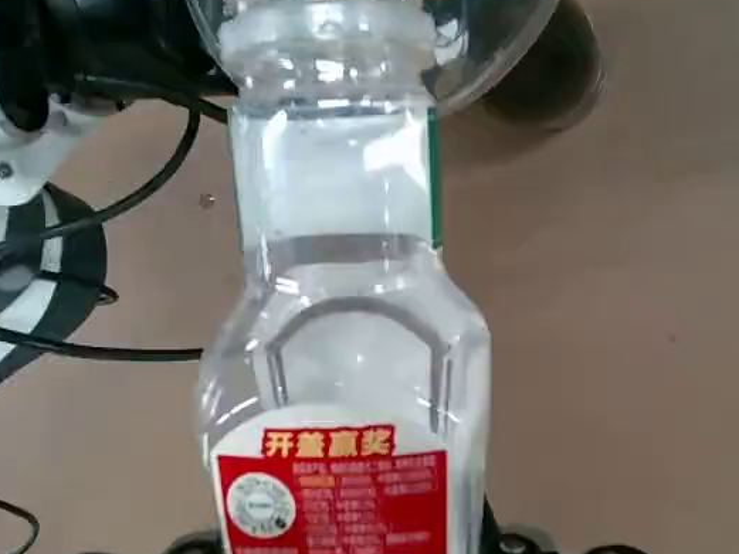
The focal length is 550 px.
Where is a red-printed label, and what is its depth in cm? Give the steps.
Pixel: (332, 515)
Edges: (225, 511), (445, 507)
Span in pixels = √((445 − 225)² + (511 − 507)²) = 220 px
Physical span ≈ 3.9 cm
Depth = focal length × physical span ÷ span in pixels = 550 × 3.9 ÷ 220 = 9.8 cm
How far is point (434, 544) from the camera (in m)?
0.098
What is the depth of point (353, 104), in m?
0.100
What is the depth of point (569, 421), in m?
0.533
